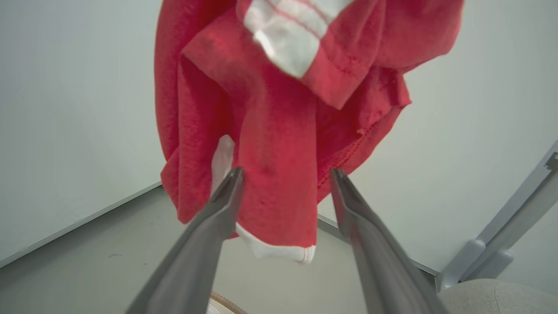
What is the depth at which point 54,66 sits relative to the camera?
414 mm

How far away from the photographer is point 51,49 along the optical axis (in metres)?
0.398

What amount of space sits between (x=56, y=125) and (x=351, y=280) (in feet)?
2.925

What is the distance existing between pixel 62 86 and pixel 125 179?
0.298 meters

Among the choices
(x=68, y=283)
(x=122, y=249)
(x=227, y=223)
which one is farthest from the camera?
(x=122, y=249)

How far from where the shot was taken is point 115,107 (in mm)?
550

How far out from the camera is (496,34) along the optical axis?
0.395 metres

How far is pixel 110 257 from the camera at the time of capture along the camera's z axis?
24.25 inches

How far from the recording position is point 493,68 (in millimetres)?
419

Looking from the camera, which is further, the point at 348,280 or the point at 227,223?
the point at 348,280

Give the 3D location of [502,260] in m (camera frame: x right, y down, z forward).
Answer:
(0.595, 0.232, 0.537)

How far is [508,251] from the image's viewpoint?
20.81 inches

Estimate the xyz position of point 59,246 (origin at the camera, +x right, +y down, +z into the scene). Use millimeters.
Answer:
(-674, 221, 610)

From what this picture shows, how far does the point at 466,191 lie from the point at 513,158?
121 mm

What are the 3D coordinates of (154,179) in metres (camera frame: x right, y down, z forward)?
(-0.447, 0.019, 0.751)

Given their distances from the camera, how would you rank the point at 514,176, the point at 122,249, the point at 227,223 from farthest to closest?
the point at 122,249 → the point at 514,176 → the point at 227,223

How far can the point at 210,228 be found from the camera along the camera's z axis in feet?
0.247

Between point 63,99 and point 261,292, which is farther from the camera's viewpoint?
point 261,292

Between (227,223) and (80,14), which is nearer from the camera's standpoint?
(227,223)

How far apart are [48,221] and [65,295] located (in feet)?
0.636

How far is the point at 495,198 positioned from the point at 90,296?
3.450 ft

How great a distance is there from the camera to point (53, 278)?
53.0cm

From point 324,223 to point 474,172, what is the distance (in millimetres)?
509
